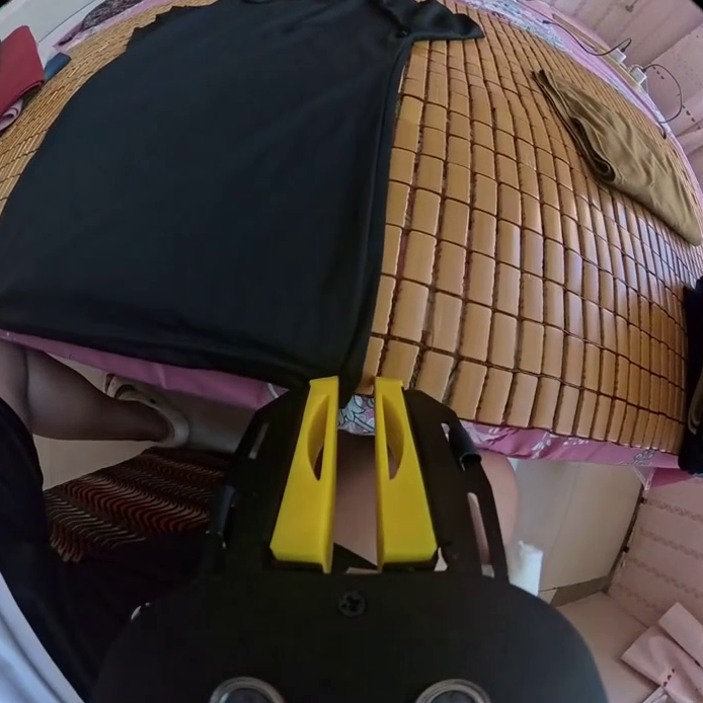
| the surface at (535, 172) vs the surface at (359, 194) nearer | The surface at (359, 194). |
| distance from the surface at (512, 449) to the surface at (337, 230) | 22 cm. |
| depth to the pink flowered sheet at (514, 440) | 21 cm. |
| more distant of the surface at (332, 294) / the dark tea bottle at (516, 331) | No dark tea bottle visible. |
